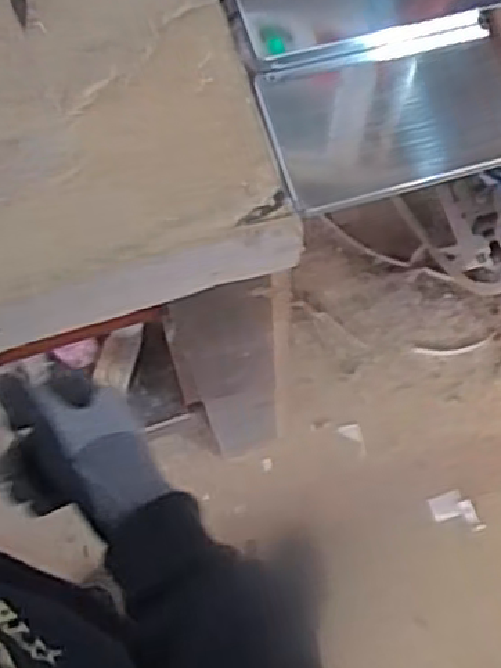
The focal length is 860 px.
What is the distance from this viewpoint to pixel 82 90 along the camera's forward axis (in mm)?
724

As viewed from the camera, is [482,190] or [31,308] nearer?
[31,308]

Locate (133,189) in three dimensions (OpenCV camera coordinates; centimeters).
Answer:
(-9.4, -11.8, 70.3)

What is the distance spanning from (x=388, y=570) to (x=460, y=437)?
10.56 inches

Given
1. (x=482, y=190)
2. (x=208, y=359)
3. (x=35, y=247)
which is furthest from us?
(x=208, y=359)

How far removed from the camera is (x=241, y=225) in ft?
2.25

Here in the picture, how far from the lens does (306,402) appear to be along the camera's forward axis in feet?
5.38

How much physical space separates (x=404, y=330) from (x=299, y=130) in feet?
1.55

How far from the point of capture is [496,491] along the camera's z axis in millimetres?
1572

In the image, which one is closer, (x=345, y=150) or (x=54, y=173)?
(x=54, y=173)

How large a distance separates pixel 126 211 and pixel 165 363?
680 millimetres

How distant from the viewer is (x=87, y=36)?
0.74 m

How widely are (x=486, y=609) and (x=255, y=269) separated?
101.2cm

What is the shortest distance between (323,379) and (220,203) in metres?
0.98

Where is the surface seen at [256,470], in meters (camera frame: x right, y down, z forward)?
(0.014, 0.243, 1.604)

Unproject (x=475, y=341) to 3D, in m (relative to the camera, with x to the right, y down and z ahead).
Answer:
(0.431, 0.015, 1.639)

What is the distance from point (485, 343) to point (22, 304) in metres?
1.13

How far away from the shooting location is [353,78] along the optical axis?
1.27m

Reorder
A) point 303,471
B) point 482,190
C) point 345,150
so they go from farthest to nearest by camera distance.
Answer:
point 303,471, point 345,150, point 482,190

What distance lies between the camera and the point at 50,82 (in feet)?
2.39

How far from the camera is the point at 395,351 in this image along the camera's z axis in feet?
5.40

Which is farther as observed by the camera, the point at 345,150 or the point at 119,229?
the point at 345,150

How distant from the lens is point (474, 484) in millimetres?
1579
